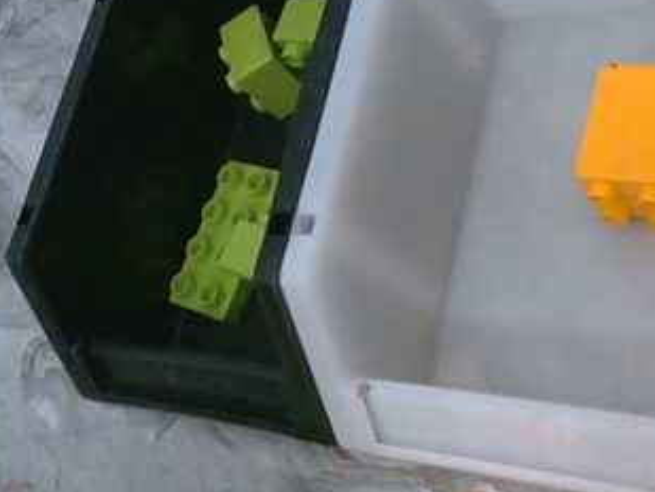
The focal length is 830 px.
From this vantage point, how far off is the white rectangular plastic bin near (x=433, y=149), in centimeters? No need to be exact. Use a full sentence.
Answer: From where the picture was taken, the white rectangular plastic bin near (x=433, y=149) is about 28 centimeters away.
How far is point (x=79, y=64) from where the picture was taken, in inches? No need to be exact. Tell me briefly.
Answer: Point (x=79, y=64) lies at roughly 13 inches from the camera.
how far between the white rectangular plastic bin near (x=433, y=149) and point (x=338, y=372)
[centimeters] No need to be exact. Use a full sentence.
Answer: The distance of the white rectangular plastic bin near (x=433, y=149) from point (x=338, y=372) is about 9 centimeters.
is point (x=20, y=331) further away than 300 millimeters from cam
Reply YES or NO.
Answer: YES.
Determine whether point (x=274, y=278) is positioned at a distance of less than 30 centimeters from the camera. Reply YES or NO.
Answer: YES.
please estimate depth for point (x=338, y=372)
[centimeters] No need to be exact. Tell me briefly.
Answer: From the lens, point (x=338, y=372) is about 24 centimeters away.
